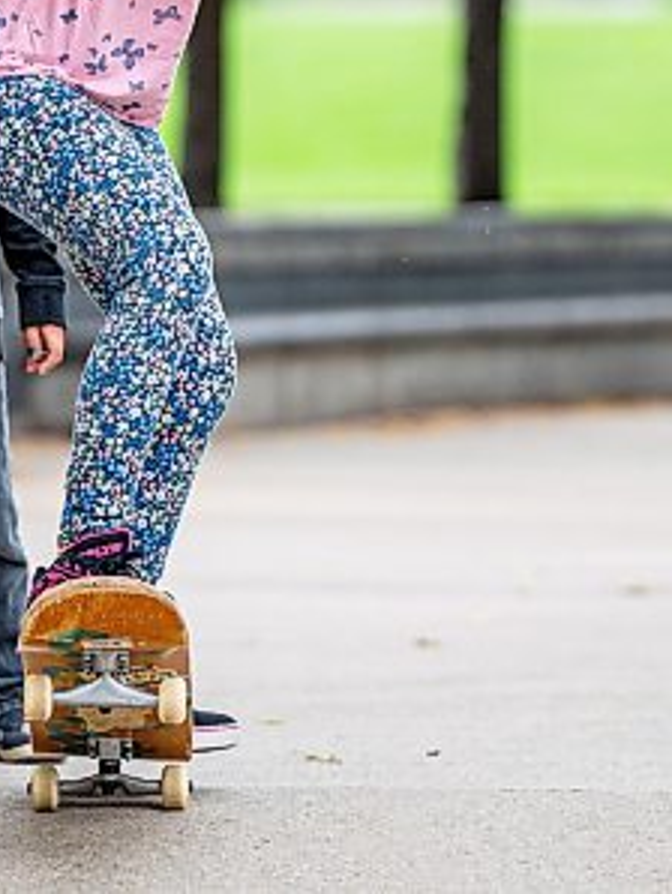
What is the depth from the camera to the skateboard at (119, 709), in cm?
920.3
